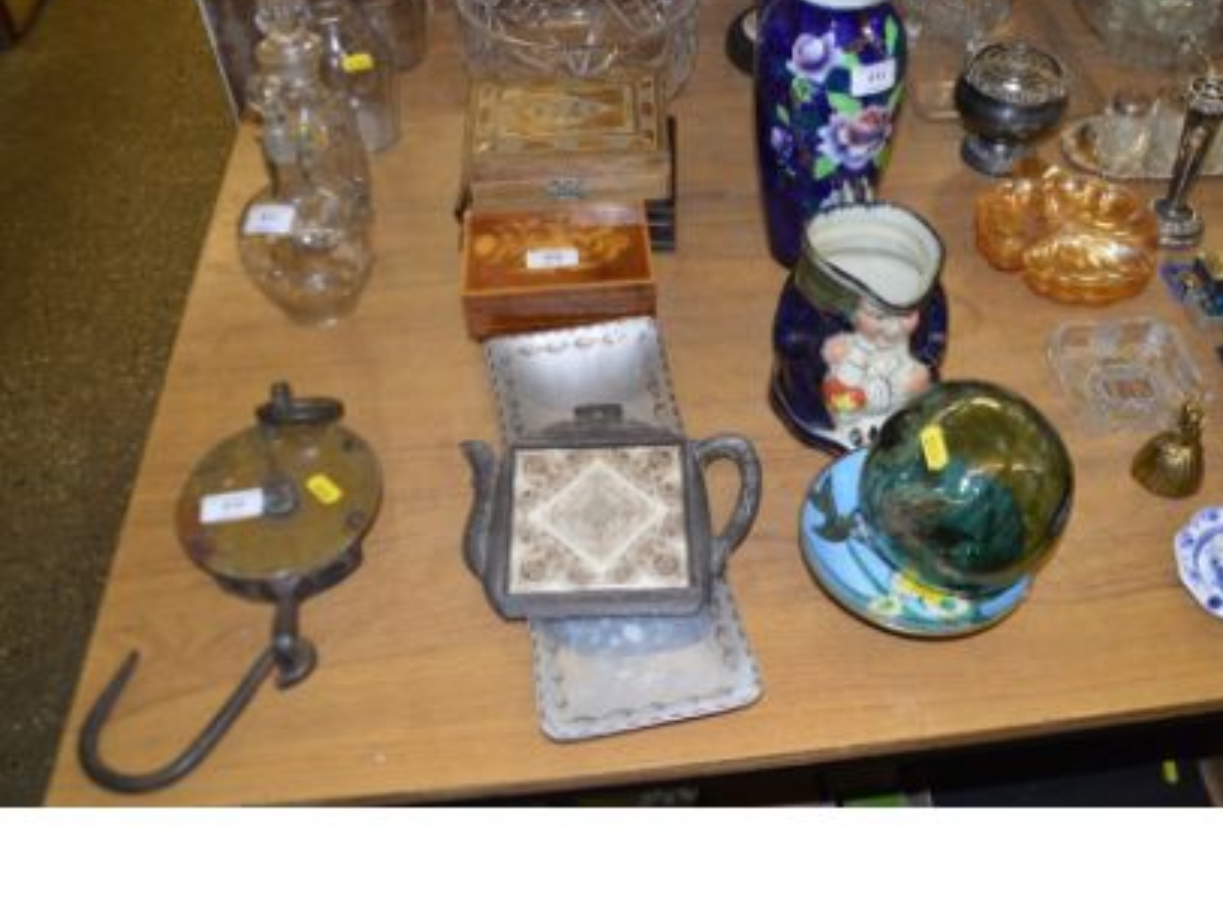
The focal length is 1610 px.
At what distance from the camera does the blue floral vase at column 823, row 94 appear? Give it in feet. About 3.8 ft from the camera.
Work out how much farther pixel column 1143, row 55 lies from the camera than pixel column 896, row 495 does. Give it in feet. Roughly 1.6 ft farther from the camera.
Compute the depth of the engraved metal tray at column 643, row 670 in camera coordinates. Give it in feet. Its depth is about 3.4 ft.
